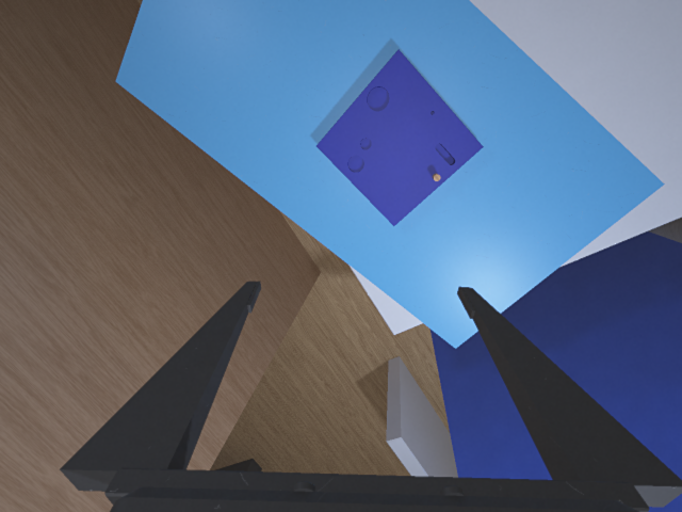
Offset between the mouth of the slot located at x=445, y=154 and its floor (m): 0.012 meters
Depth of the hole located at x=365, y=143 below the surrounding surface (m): 0.004 meters
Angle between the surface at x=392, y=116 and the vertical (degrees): 90 degrees
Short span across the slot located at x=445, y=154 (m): 0.009 meters
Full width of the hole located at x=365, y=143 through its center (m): 0.015 meters
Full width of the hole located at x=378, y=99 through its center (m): 0.028 meters
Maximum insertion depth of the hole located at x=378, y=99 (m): 0.005 meters
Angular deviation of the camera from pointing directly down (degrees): 23 degrees
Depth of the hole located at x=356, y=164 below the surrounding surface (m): 0.004 meters
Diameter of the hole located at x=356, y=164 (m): 0.023 meters
